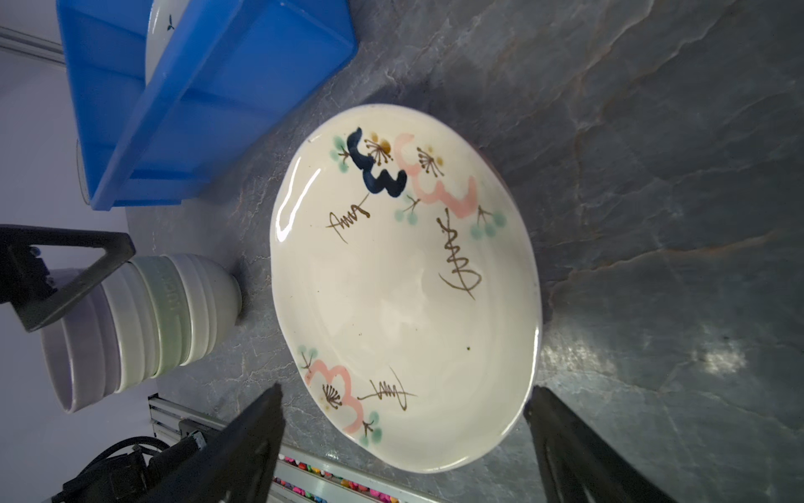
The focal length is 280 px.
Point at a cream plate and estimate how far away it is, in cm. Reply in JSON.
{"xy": [406, 280], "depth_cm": 16.9}
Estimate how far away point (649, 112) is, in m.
0.12
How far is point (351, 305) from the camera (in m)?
0.20
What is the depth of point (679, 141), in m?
0.12
